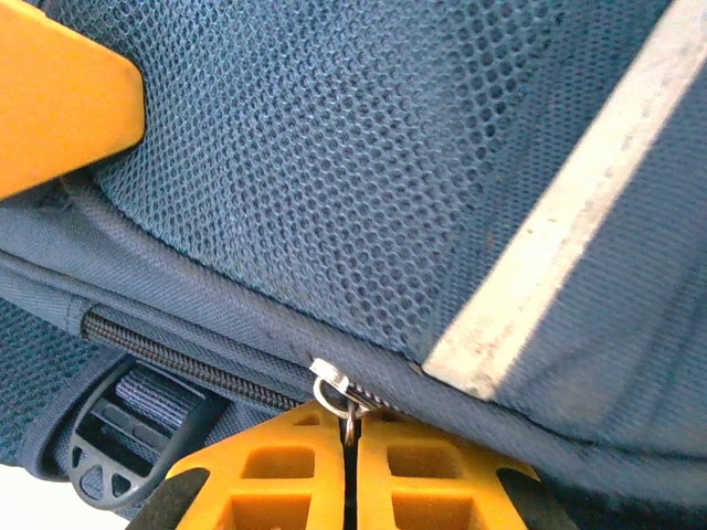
Input: The zipper track @ (182, 356) vs the backpack @ (365, 166): is the first one farther from the camera?
Output: yes
Input: What's the distance between the backpack @ (365, 166) and pixel (200, 243)? Tell me briefly.
Output: From the backpack @ (365, 166) to pixel (200, 243) it is 3.2 cm.
Input: Looking at this photo, what's the depth of pixel (475, 29)? Tell me briefly.
Output: Judging by eye, pixel (475, 29) is 6.6 cm from the camera.
Input: I want to know how far the zipper track @ (182, 356) is from pixel (191, 279). Use a full sentence.
Output: Going straight from the zipper track @ (182, 356) to pixel (191, 279) covers 2.4 cm.
Input: I'd like the distance from the camera to pixel (200, 243). Tell me briefly.
Output: The camera sees pixel (200, 243) at a depth of 7.6 cm.
Input: What's the camera depth reading for pixel (191, 279)? Tell me briefly.
Output: From the lens, pixel (191, 279) is about 7.6 cm away.
Input: Give the depth of pixel (337, 317) relative to the camera. Use a full sentence.
Output: From the viewpoint of this photo, pixel (337, 317) is 6.9 cm away.
